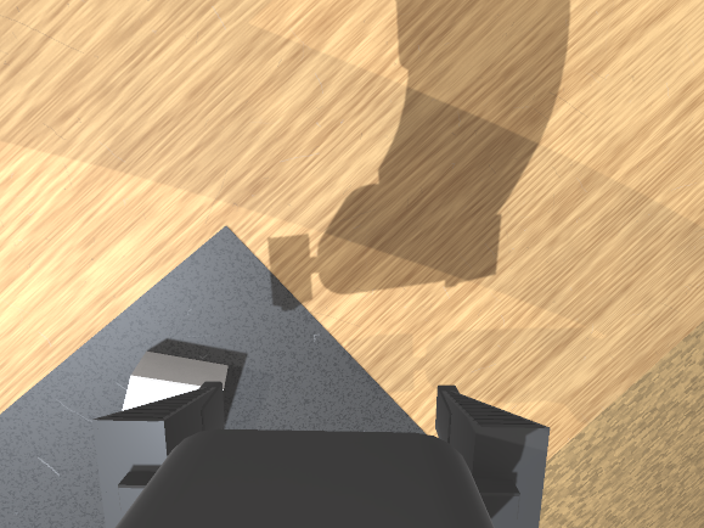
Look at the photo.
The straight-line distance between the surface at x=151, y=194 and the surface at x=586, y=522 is 2547 mm.
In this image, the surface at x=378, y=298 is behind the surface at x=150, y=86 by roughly 63 mm.
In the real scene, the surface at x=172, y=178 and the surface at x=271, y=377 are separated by 138 mm, point to point.
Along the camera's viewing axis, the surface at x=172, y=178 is 184 mm out.
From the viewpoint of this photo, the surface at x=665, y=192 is 266 mm away.
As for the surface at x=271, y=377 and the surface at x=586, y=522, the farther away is the surface at x=586, y=522.
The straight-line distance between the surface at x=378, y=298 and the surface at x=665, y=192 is 238 mm.
